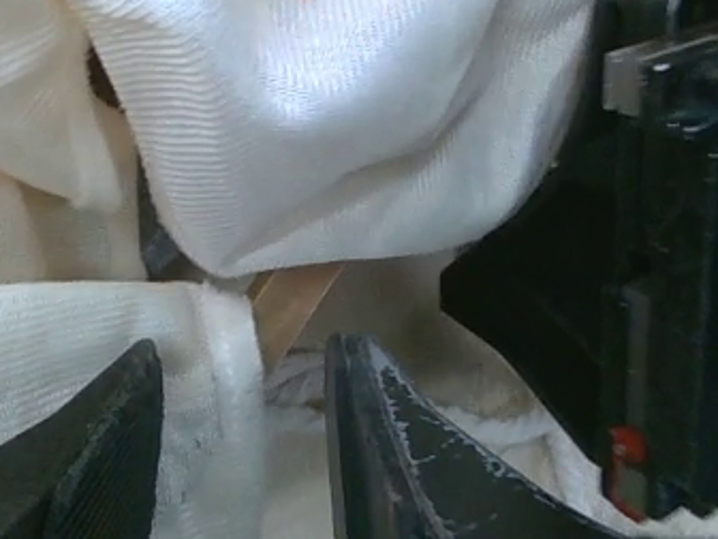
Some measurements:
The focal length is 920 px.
**Question:** I want to know how far point 54,287 is from the camera. In inches, please. Answer in a sentence.
**Answer:** That's 5.2 inches.

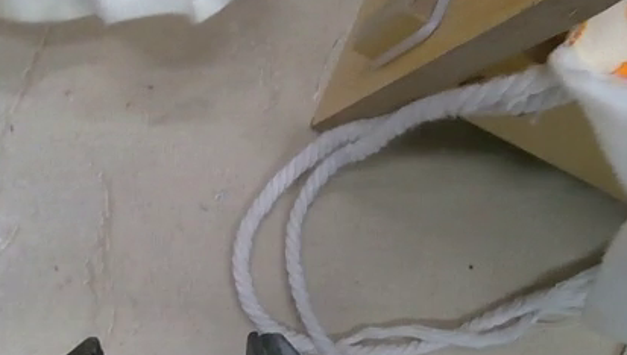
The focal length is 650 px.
**Question:** I want to know how far point 293,199 is from the camera. In inches, please. Answer in a sentence.
**Answer:** That's 10.0 inches.

